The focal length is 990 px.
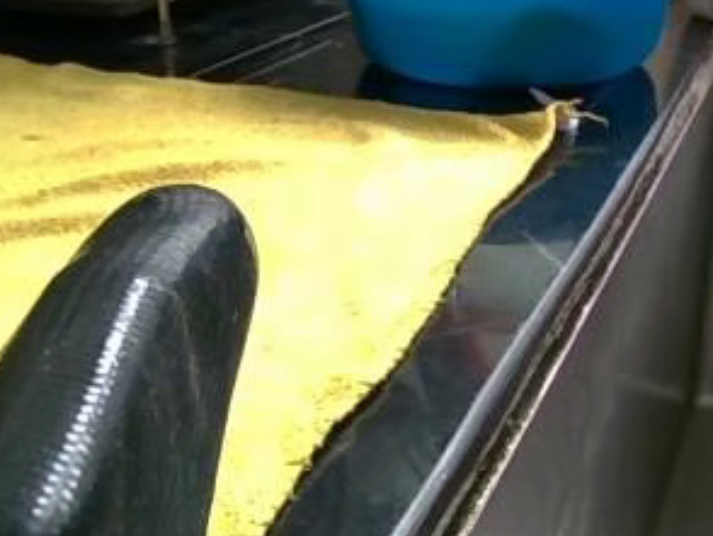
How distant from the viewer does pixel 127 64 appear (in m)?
0.429

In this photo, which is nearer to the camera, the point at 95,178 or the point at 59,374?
the point at 59,374

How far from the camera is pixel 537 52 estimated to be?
35.5 centimetres

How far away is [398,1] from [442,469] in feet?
0.768

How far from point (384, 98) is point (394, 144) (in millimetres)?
63

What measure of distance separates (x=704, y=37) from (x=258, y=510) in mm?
383

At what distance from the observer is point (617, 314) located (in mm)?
273

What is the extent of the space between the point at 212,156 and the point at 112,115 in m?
0.068

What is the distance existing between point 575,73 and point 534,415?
20.2cm

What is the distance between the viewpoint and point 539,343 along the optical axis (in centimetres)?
21.0

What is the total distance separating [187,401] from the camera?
0.083 metres

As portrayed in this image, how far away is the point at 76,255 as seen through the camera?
8.5 cm

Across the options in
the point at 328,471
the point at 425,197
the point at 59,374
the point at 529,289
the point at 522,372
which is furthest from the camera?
the point at 425,197

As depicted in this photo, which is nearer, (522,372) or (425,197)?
(522,372)

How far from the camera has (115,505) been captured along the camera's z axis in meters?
0.065

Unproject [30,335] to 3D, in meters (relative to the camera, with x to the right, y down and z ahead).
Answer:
(-0.023, 0.005, 0.071)

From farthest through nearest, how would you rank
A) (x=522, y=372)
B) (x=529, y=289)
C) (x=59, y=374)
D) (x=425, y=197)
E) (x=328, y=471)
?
(x=425, y=197) → (x=529, y=289) → (x=522, y=372) → (x=328, y=471) → (x=59, y=374)

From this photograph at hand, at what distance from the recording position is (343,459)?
0.172 m

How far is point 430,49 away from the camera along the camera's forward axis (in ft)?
1.204

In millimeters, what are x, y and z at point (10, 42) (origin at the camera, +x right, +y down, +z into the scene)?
(-164, -108, 468)

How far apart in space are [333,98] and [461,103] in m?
0.049

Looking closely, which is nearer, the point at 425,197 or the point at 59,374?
the point at 59,374

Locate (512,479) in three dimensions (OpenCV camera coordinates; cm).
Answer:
(3.0, 4.0, 18.7)
